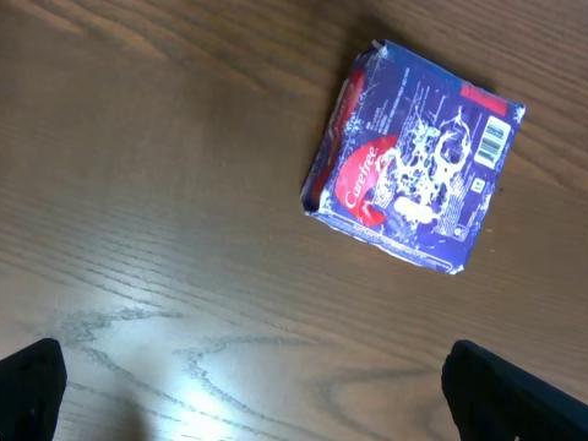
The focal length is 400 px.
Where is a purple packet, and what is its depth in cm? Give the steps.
Pixel: (401, 183)
Edges: (377, 245), (445, 71)
Size in pixels = sqrt((445 - 377)**2 + (245 - 71)**2) = 187 px
Real size ~ 12.4 cm
Depth = focal length * real size / size in pixels = 400 * 12.4 / 187 = 26.5 cm
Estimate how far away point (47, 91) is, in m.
0.284
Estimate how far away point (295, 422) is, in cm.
33.5
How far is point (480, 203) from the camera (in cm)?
27.3
